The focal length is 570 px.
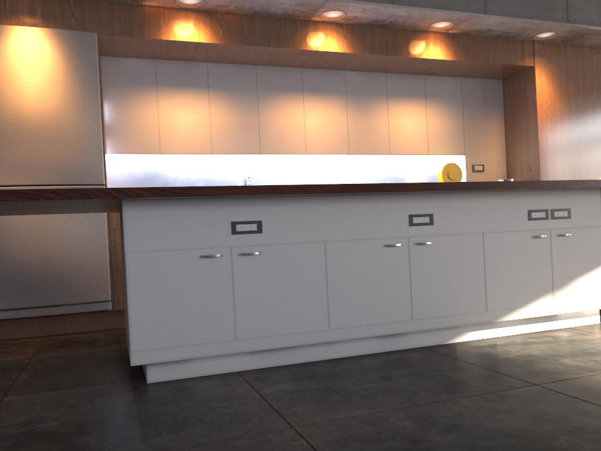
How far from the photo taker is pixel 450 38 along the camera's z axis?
586 cm

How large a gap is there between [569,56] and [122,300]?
5406mm

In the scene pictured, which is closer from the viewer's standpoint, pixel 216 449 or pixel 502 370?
pixel 216 449

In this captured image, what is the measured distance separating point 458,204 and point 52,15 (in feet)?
11.7

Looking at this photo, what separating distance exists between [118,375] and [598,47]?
626 cm

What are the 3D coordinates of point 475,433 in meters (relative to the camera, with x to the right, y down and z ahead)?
(0.59, 0.70, 1.87)

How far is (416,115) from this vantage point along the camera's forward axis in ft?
20.7

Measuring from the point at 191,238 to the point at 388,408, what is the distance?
1.29 m

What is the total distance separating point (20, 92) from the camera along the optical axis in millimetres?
4535

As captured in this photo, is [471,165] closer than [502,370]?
No

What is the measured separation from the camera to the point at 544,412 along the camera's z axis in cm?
204

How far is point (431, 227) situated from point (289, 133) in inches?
112

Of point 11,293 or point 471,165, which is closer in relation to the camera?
point 11,293

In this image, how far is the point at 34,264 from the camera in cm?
452

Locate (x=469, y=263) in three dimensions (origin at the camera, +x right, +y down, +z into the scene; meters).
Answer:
(1.02, 0.23, 3.38)

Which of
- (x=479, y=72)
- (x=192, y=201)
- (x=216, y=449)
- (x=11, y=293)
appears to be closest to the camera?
(x=216, y=449)

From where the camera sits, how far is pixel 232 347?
2.92 metres

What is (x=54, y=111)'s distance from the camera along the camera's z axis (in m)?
4.60

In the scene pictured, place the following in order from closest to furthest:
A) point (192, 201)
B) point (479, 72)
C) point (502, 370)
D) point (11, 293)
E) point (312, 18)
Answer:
point (502, 370)
point (192, 201)
point (11, 293)
point (312, 18)
point (479, 72)

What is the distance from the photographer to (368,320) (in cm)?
316

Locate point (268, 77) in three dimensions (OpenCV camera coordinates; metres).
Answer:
(-0.33, -1.50, 5.80)

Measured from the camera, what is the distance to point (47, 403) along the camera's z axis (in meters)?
2.57

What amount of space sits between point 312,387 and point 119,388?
953 mm
